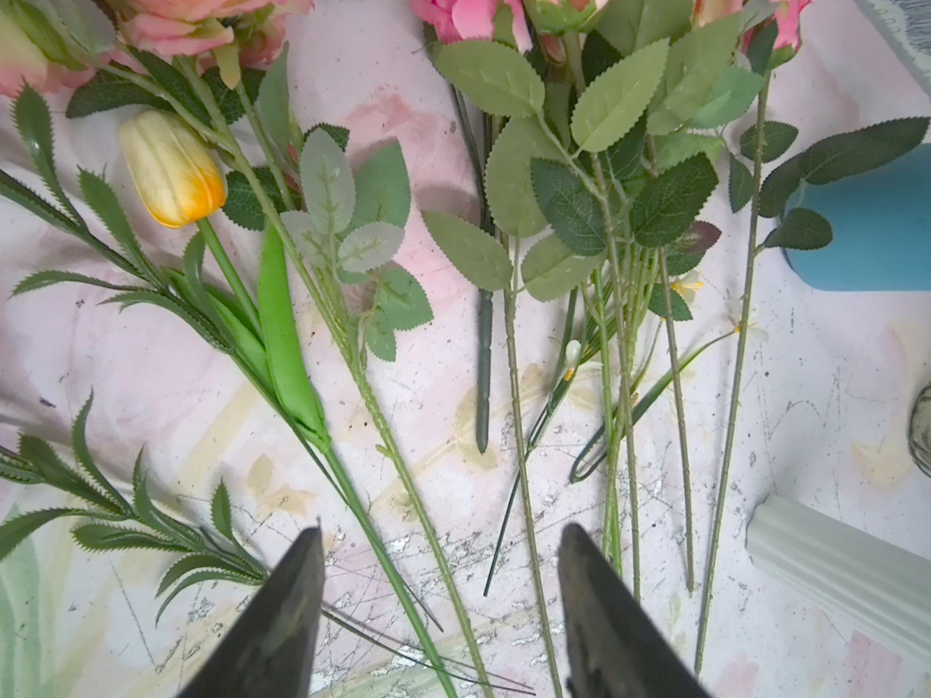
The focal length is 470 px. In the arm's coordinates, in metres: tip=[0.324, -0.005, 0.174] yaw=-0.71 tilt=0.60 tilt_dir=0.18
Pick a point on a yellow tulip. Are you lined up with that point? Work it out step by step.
Yellow tulip: at (174, 172)
Spot straight below the gripper: (319, 390)
Error right in the image ~ -0.060 m
Error up in the image ~ 0.093 m
Image right, in the arm's axes = (cos(yaw), sin(yaw)) = (cos(-0.71), sin(-0.71)) = (0.758, -0.652)
Image up, in the arm's axes = (-sin(yaw), cos(yaw)) = (0.652, 0.758)
Move = error right * image right + error up * image up = -0.060 * (0.758, -0.652) + 0.093 * (0.652, 0.758) = (0.015, 0.110) m
New position = tip + move = (0.324, -0.005) + (0.015, 0.110) = (0.339, 0.105) m
Length of the move = sqrt(0.015**2 + 0.110**2) = 0.111 m
Lined up (within 0.02 m)? 0.111 >= 0.02, so no
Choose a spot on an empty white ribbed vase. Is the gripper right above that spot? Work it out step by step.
Empty white ribbed vase: at (904, 605)
Spot straight below the gripper: (319, 390)
Error right in the image ~ 0.330 m
Error up in the image ~ -0.133 m
Image right, in the arm's axes = (cos(yaw), sin(yaw)) = (cos(-0.71), sin(-0.71)) = (0.758, -0.652)
Image up, in the arm's axes = (-sin(yaw), cos(yaw)) = (0.652, 0.758)
Move = error right * image right + error up * image up = 0.330 * (0.758, -0.652) + (-0.133) * (0.652, 0.758) = (0.163, -0.316) m
New position = tip + move = (0.324, -0.005) + (0.163, -0.316) = (0.487, -0.321) m
Length of the move = sqrt(0.163**2 + (-0.316)**2) = 0.356 m
Lined up (within 0.02 m)? 0.356 >= 0.02, so no
